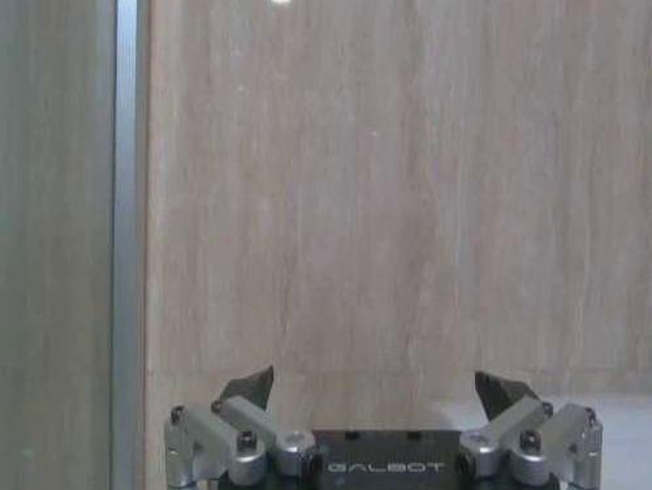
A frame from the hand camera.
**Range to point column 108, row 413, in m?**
It's roughly 0.553 meters from the lens.

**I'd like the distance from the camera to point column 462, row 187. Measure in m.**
The depth is 0.637 meters.

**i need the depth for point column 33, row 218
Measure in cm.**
Close to 54.7 centimeters.

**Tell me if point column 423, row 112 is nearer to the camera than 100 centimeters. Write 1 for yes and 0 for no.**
1

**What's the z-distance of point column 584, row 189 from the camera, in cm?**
Looks like 65.7 centimeters.

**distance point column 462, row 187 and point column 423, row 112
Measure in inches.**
Just about 4.1 inches.

